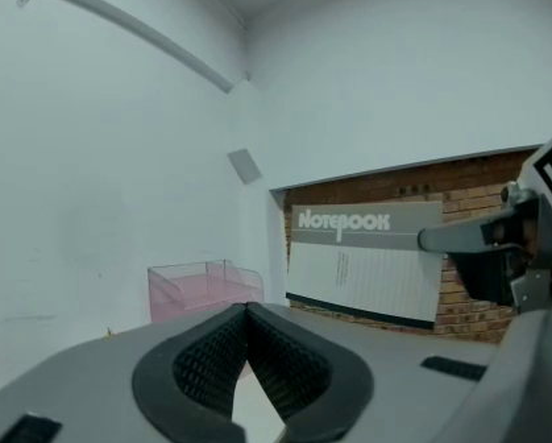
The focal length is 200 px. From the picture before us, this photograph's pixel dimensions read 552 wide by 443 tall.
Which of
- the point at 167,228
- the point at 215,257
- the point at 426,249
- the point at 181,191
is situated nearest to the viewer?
the point at 426,249

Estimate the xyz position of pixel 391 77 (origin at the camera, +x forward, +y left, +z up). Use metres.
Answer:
(0.858, -0.644, 0.751)

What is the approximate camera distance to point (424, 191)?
932 millimetres

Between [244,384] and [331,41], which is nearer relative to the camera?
[244,384]

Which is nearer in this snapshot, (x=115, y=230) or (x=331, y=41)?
(x=115, y=230)

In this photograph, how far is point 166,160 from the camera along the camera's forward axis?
2.465 ft

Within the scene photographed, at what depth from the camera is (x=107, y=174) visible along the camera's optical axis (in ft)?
1.73

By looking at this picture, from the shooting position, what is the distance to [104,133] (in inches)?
20.17

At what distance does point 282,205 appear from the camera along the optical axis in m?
1.31

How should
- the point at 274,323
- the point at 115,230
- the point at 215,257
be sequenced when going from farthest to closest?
1. the point at 215,257
2. the point at 115,230
3. the point at 274,323

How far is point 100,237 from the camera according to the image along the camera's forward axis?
49.9 cm

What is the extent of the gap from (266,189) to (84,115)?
957mm

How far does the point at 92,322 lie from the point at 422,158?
4.786 ft

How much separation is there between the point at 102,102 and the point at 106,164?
252mm

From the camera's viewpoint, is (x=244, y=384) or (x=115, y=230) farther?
(x=115, y=230)

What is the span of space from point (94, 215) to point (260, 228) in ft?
2.71

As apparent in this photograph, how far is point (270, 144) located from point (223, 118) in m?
0.34

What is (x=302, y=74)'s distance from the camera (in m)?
1.09

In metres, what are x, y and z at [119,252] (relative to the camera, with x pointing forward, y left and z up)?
(0.551, 0.531, -0.113)

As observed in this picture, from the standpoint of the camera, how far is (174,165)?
78.7 cm

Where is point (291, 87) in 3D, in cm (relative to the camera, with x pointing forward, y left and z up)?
(112.2, -12.2, 84.7)

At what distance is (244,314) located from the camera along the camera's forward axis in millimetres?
99

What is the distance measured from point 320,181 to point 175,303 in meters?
0.92
